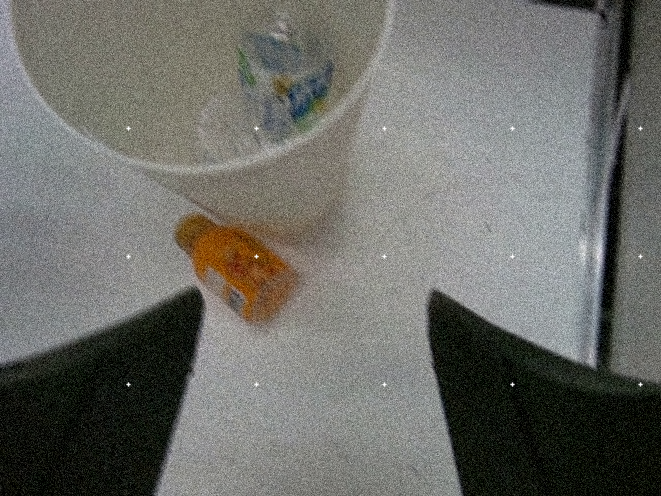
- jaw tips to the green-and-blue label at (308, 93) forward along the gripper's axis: 8.1 inches.
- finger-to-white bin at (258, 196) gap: 4.7 inches.
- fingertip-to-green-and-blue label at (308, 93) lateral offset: 0.5 inches to the left.
